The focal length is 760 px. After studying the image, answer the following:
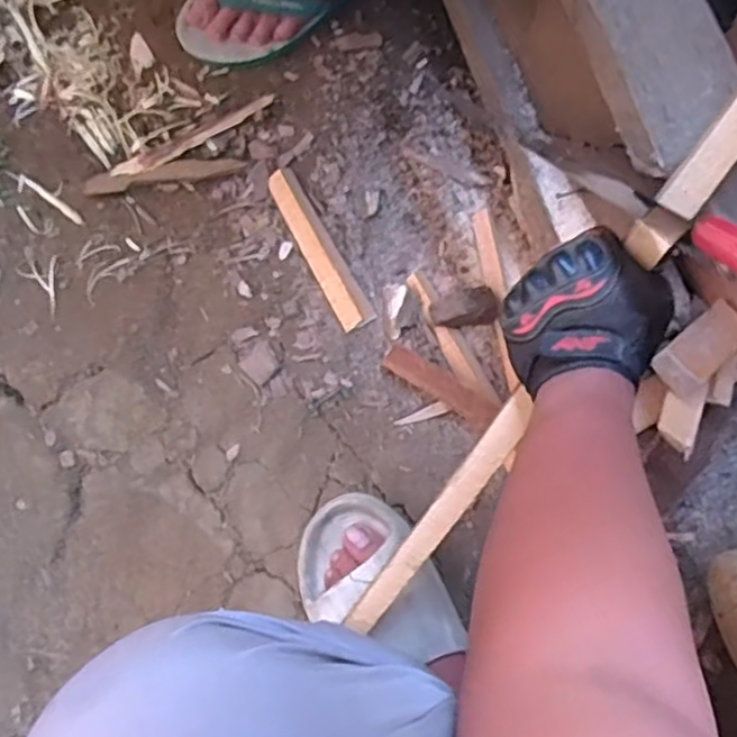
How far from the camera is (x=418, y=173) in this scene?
782 millimetres

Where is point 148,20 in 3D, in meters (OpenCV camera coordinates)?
(-0.230, -0.364, 0.796)

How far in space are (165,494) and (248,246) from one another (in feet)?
0.849

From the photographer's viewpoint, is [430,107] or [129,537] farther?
[430,107]

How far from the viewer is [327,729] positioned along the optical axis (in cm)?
23.6

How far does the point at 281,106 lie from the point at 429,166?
166mm

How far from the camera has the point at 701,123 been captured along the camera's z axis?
550 millimetres

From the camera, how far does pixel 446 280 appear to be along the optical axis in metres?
0.761

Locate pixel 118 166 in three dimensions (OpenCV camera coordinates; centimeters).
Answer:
(-25.8, -20.8, 78.4)

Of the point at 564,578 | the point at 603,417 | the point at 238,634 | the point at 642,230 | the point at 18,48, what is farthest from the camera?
the point at 18,48

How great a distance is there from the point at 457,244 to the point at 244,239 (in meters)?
0.216

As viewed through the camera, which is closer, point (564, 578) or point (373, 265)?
point (564, 578)

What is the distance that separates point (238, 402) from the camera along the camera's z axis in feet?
2.428

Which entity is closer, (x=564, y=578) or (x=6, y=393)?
(x=564, y=578)

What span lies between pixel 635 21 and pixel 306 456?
46.0 centimetres

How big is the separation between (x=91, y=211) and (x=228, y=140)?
0.524 ft

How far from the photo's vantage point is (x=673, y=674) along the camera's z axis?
0.280 m

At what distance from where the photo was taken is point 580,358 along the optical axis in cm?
47.1

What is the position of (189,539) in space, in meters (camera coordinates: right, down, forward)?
(-0.170, 0.162, 0.721)

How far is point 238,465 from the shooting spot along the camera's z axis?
73.0 centimetres

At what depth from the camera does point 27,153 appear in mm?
790

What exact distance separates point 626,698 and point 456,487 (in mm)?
310

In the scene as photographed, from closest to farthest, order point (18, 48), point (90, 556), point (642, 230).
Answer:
1. point (642, 230)
2. point (90, 556)
3. point (18, 48)
